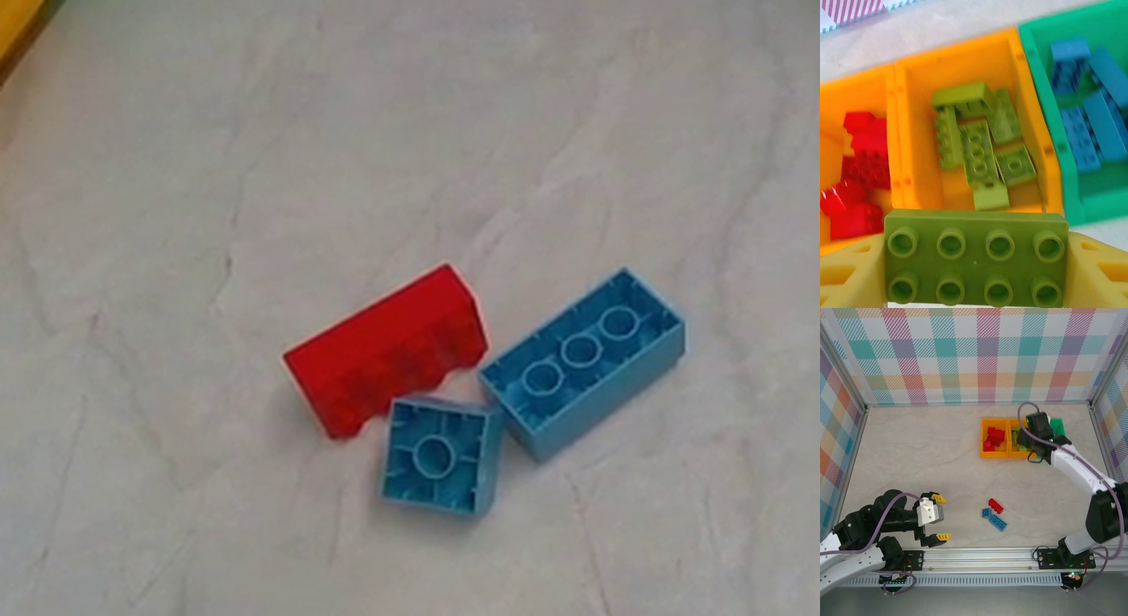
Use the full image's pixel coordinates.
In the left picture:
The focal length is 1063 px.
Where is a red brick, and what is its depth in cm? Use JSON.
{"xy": [384, 346], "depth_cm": 34.5}
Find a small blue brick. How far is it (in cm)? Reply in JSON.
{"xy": [441, 451], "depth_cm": 33.3}
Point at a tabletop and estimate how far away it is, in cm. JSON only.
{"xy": [263, 17], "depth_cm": 49.3}
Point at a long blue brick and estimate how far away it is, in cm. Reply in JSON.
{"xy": [583, 359], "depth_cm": 35.6}
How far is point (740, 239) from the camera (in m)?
0.39
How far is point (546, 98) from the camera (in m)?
0.44
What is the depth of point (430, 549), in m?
0.34
